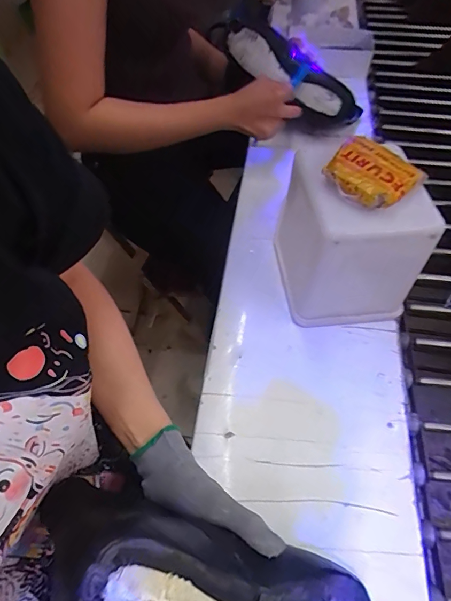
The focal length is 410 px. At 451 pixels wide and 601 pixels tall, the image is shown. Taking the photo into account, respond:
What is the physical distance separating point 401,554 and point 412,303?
1.052ft

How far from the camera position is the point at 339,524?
396 mm

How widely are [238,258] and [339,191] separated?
20.9cm

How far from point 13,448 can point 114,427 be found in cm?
17.2

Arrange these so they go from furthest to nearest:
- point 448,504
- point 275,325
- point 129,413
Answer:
point 448,504 → point 275,325 → point 129,413

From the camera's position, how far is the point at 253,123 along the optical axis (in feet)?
2.099

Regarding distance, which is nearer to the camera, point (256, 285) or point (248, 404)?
point (248, 404)

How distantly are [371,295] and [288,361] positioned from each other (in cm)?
12.5

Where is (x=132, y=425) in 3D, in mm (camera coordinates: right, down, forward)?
(-83, 112, 371)

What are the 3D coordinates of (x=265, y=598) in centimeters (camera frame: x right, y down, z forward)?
(2.6, 19.7, 27.4)

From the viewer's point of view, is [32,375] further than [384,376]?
No

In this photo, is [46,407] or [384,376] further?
[384,376]

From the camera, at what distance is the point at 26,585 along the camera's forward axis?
1.052ft

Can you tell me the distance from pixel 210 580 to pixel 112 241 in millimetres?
862

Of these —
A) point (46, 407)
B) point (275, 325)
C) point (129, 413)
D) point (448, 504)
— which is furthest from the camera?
point (448, 504)

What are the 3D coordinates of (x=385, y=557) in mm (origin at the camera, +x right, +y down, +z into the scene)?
(147, 237, 381)

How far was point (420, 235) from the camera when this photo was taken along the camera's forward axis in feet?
1.336

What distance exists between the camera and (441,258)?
2.184 feet

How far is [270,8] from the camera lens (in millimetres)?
1265

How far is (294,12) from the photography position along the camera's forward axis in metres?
1.118

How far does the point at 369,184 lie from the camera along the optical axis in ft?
1.335

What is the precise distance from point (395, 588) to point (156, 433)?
254 millimetres

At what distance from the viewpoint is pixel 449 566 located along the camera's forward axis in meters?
0.537
